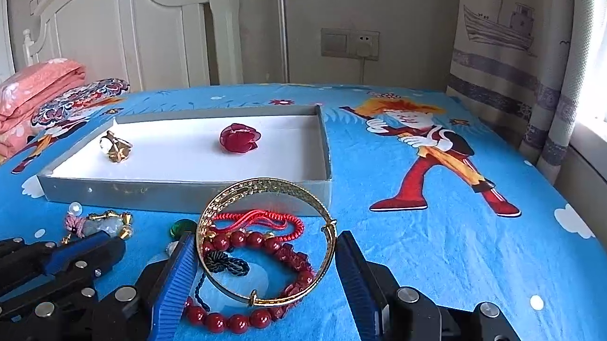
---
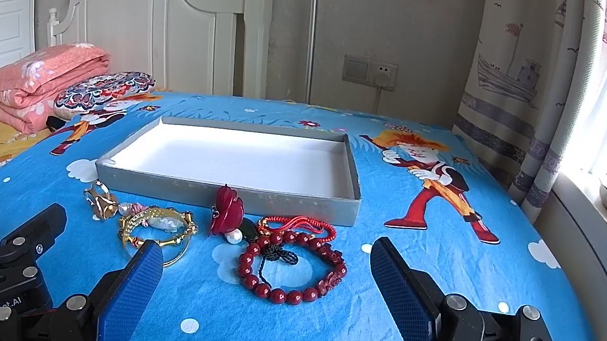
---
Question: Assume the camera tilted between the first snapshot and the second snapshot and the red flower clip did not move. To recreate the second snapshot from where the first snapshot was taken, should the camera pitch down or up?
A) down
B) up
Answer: B) up

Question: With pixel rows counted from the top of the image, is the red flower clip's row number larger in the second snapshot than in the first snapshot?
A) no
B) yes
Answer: B) yes

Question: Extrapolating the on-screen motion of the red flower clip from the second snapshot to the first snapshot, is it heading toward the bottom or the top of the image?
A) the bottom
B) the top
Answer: B) the top

